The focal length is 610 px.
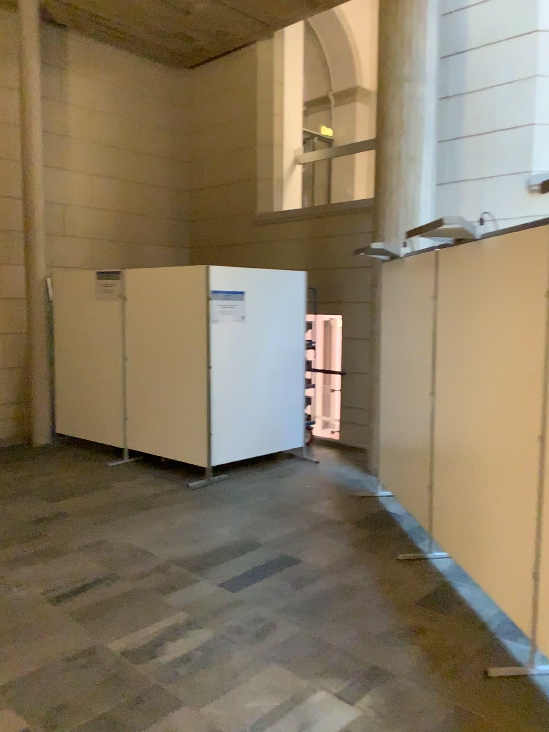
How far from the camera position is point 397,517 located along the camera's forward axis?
14.6ft

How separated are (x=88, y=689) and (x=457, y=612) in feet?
6.00

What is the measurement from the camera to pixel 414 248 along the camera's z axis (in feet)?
13.1

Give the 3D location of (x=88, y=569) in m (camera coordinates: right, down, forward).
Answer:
(-1.09, 1.25, 3.59)

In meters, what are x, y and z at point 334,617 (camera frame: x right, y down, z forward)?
(0.31, 1.31, 3.06)

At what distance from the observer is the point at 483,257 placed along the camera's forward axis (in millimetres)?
3127

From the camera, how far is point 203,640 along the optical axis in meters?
2.86

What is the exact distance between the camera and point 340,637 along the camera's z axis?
2.88 meters

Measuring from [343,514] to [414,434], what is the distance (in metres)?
0.86

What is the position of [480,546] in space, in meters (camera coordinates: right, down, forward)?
(1.08, 0.99, 3.17)

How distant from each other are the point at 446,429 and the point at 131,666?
214 centimetres

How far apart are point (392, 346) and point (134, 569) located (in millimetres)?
2383

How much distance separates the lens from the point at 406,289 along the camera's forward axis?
4.27 metres

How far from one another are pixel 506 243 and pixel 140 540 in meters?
2.89

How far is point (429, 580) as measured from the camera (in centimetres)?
350

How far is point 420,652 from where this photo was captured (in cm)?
277

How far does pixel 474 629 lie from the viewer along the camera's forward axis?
297 cm

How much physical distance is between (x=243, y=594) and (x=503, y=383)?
5.80 feet
